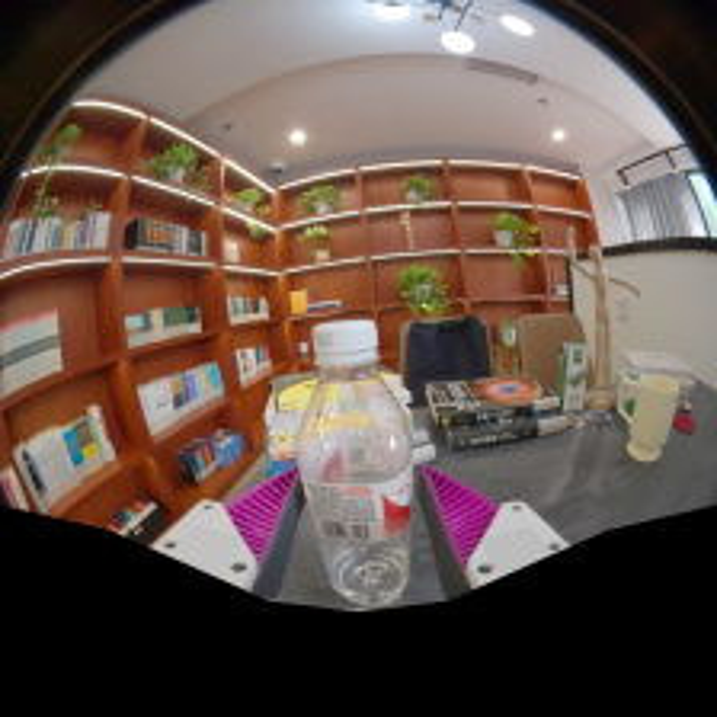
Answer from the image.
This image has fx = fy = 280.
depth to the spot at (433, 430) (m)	0.47
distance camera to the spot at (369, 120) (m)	1.55
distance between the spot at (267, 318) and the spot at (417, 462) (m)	2.35
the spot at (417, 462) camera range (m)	0.37
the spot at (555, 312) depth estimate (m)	2.09
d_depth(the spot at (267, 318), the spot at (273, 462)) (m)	2.12
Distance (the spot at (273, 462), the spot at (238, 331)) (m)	2.05
